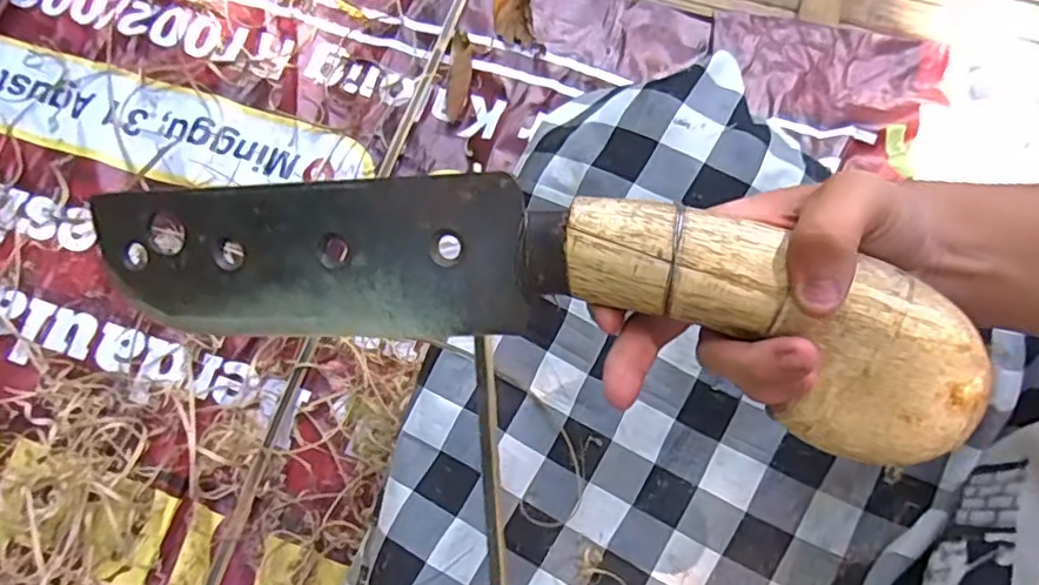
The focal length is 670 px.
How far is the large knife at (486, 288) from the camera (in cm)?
28.7
